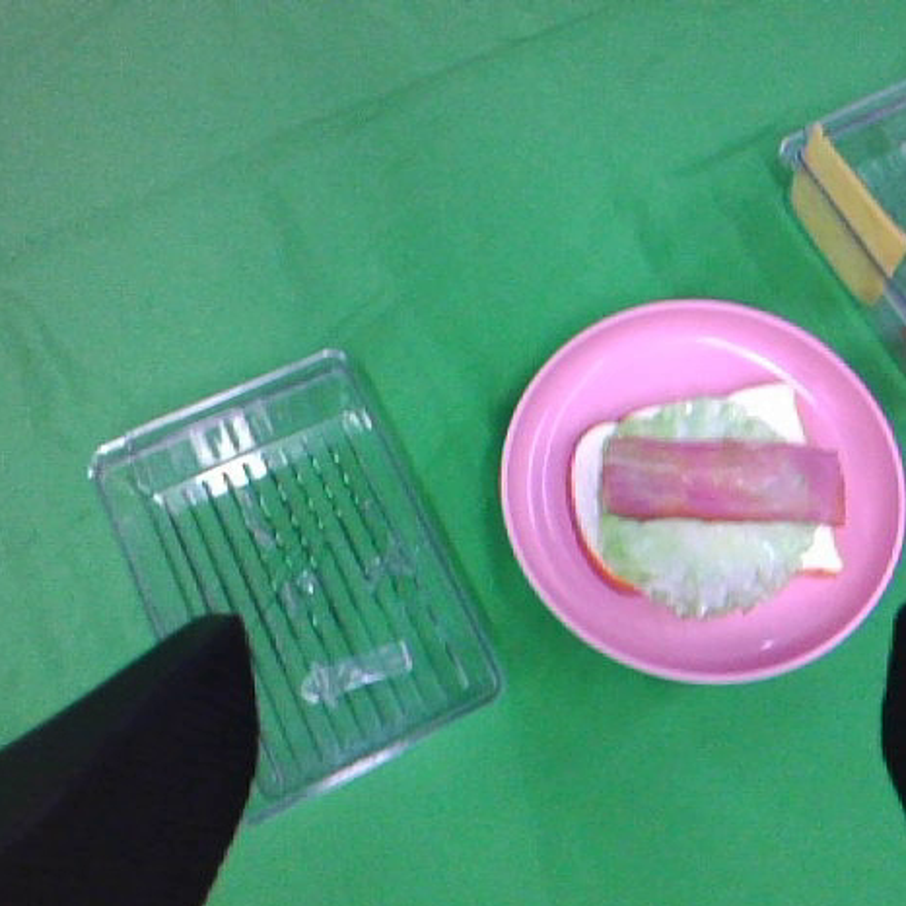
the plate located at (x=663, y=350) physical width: 8.2 inches
